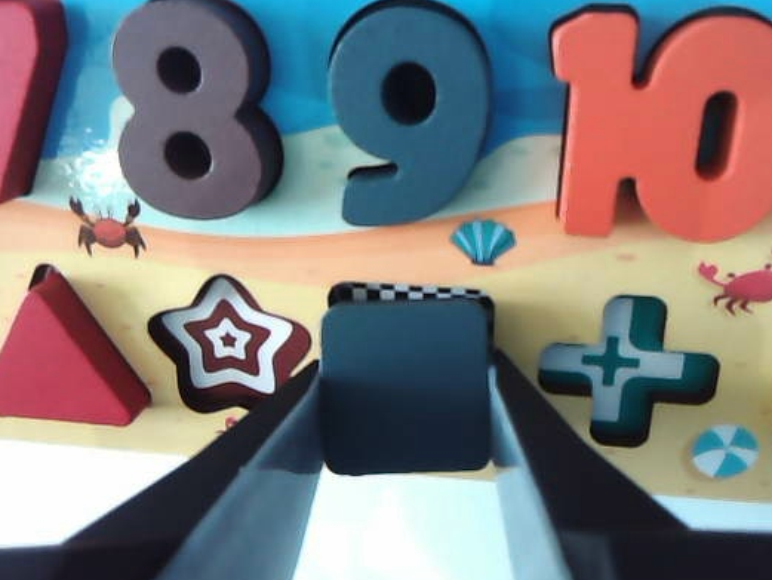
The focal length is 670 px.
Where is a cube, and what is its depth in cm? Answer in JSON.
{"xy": [406, 380], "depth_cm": 12.0}
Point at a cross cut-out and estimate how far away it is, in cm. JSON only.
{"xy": [617, 367], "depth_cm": 13.7}
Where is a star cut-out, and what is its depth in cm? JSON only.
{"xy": [228, 341], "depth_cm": 14.3}
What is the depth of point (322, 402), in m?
0.119
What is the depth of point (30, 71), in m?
0.114
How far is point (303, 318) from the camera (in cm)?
13.5
